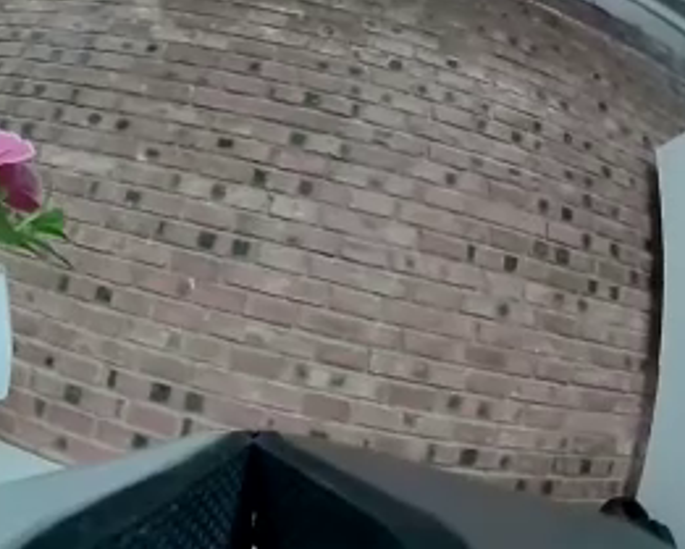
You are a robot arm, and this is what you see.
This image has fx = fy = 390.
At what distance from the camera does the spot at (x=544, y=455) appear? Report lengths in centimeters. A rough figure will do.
around 98 centimeters
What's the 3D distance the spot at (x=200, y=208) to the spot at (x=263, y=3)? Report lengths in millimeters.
around 642 millimeters
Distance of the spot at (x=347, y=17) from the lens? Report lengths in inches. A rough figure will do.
around 40 inches
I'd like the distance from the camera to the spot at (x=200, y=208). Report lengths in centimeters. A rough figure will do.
around 85 centimeters
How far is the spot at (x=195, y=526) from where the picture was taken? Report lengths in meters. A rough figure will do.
around 0.08 meters
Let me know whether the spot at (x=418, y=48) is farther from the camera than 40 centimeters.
yes
